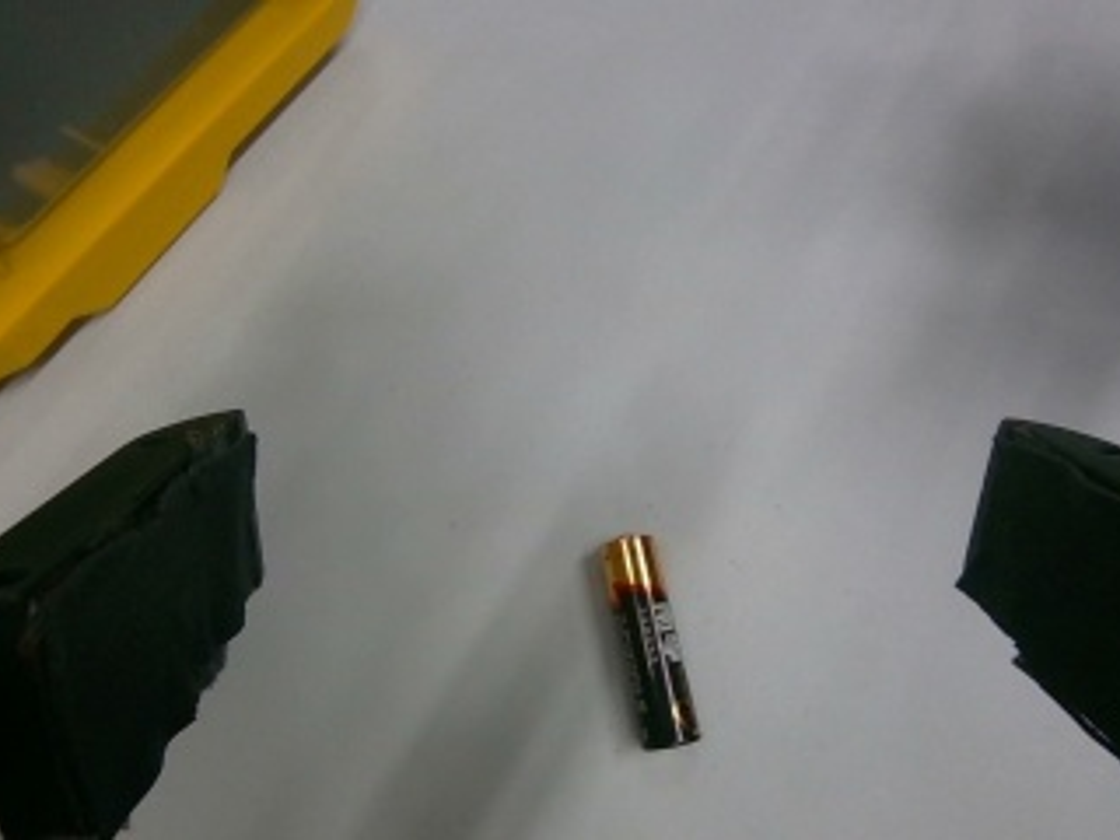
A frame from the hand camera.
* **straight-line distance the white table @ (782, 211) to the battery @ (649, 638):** 14.3 centimetres
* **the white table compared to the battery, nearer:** The battery
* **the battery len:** 4.8 centimetres
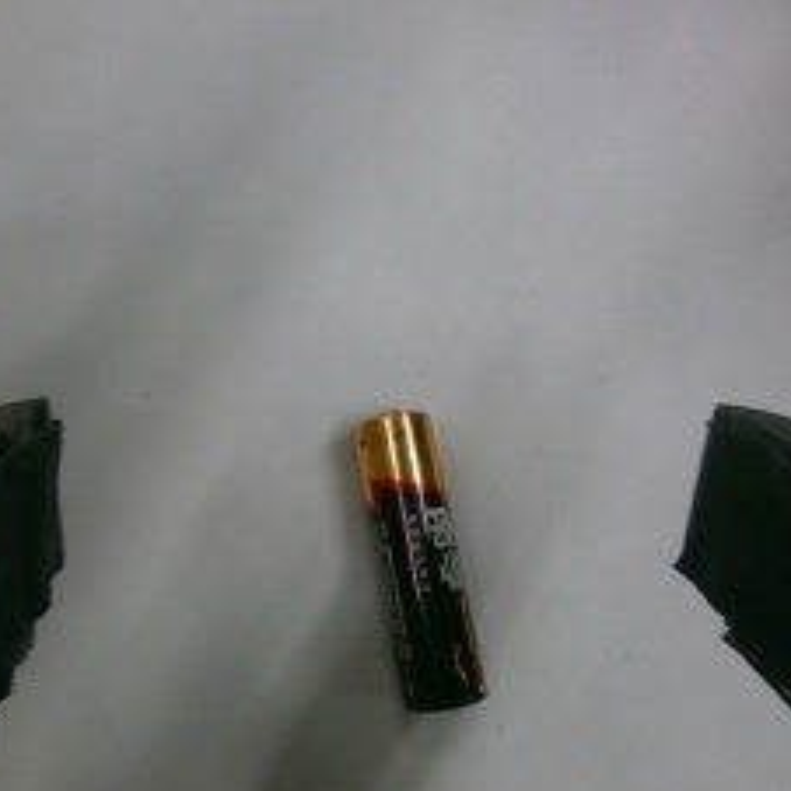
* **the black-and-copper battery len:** 4.8 centimetres
